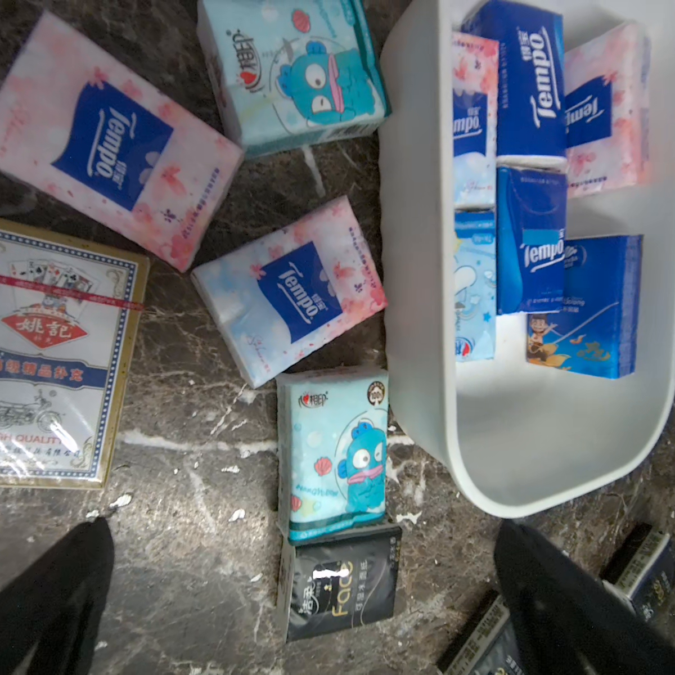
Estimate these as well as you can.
### If this picture were rotated 180 degrees, would the pink Tempo pack located at (80, 130) end up to the right or left of the teal cartoon pack located at (331, 404)?
right

### If every pixel's y is replaced by the image height minus y, which side of the pink Tempo pack located at (80, 130) does the teal cartoon pack located at (331, 404) land on, right or left?
right

